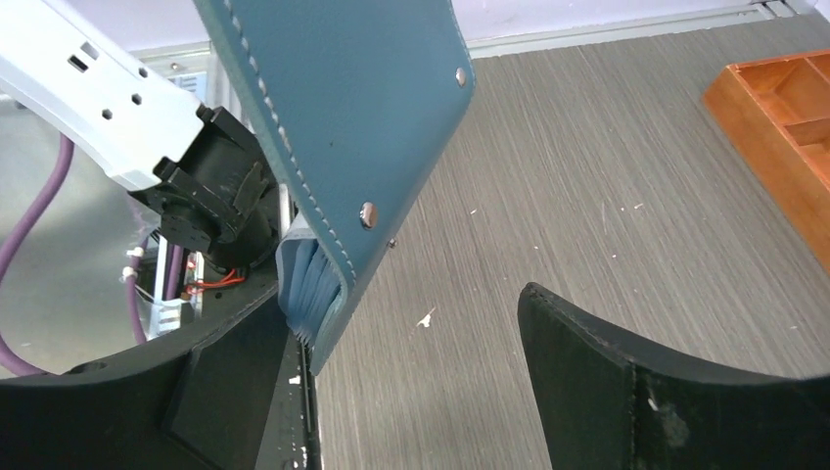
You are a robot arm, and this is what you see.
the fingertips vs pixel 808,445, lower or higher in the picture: higher
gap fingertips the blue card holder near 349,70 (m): 0.081
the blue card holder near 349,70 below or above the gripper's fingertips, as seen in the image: above
